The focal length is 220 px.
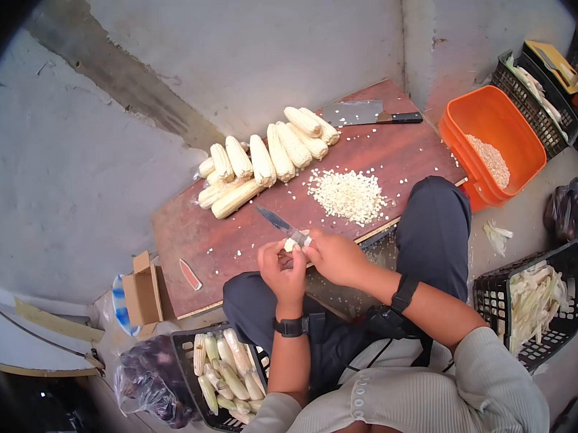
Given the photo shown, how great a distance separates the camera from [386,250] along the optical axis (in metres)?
0.73

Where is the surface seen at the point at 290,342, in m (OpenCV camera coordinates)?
(0.000, 0.234, 0.363)

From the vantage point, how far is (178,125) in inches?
19.55

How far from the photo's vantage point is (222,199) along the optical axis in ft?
1.94

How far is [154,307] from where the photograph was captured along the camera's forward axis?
79.5 cm

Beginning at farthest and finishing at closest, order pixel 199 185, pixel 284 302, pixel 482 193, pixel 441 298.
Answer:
1. pixel 199 185
2. pixel 482 193
3. pixel 284 302
4. pixel 441 298

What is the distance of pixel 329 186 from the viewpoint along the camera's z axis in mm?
551

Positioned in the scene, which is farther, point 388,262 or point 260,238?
point 388,262

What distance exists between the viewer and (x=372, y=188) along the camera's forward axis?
1.696 ft

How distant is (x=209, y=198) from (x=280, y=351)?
0.44 m

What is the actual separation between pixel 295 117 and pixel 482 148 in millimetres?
728

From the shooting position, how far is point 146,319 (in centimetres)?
78.7

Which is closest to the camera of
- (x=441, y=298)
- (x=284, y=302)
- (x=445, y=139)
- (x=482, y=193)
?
(x=441, y=298)

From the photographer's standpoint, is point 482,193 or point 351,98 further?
point 351,98

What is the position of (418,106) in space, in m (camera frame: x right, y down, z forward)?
(0.459, -0.399, 0.621)

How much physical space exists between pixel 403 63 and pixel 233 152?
0.63 m

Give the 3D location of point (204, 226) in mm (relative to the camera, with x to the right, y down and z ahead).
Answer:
(-261, 31, 647)

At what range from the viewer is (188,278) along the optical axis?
2.031 ft

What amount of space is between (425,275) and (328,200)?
292 millimetres

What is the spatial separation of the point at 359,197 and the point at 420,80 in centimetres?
47.6

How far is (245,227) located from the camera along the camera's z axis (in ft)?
1.97

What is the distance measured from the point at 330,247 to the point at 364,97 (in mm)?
513

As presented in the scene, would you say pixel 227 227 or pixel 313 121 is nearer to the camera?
pixel 313 121
